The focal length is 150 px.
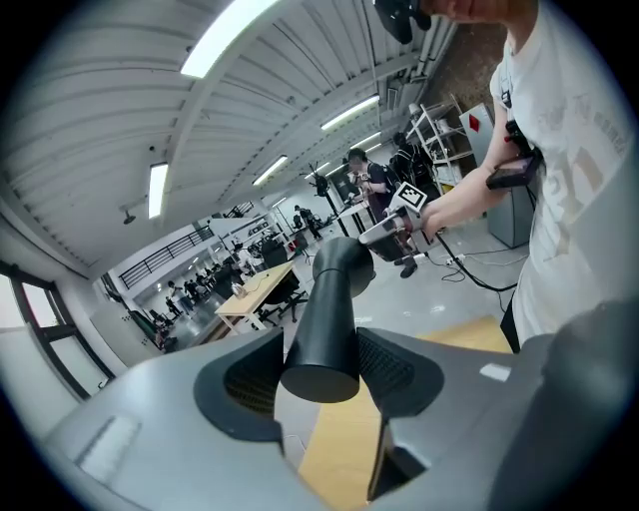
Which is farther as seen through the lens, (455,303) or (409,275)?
(409,275)

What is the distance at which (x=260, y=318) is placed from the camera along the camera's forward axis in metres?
2.344

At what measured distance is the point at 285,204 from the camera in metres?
5.594

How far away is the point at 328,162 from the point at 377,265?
4812 millimetres

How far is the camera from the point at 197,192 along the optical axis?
8.409 ft

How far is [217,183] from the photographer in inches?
111.72

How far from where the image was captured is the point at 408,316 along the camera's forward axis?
1353 mm

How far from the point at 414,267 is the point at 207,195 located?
14.695ft

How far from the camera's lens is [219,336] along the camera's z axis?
2.617 metres

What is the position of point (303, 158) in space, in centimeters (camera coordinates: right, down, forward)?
(-54.0, -316.6, 438.5)

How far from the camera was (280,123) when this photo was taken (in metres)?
2.088

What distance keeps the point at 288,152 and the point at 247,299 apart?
144.07 inches

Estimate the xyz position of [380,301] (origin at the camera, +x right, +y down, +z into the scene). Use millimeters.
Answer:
(749, 568, 1734)

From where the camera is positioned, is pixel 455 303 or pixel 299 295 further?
pixel 299 295

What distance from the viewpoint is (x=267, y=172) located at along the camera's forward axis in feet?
10.207

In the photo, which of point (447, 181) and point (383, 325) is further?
point (447, 181)

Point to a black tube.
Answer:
[329,310]

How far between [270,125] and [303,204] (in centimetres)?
352.7
